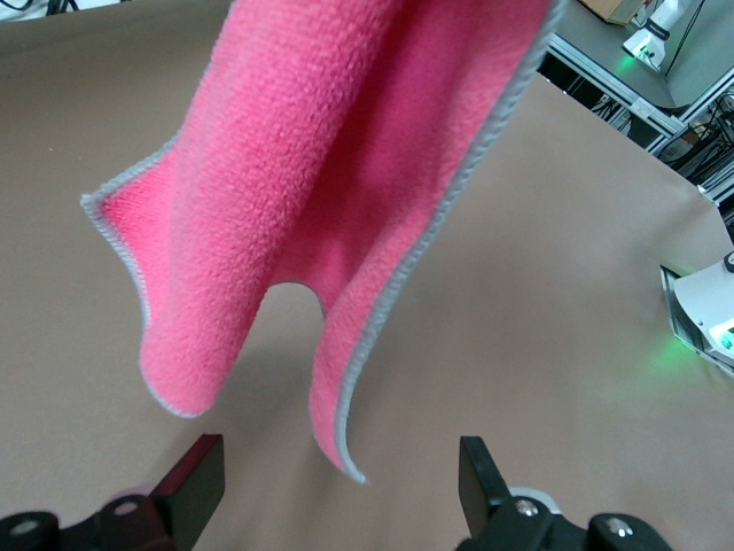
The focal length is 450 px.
> Depth reading at the pink towel at (x=329, y=212)?
[1] 7 inches
[2] 4 inches
[1]
> Tell me the horizontal and vertical moves to align the end effector with the pink towel at (x=329, y=212).
[1] left: 0 inches, then down: 3 inches
[2] left: 0 inches, then up: 3 inches
[2]
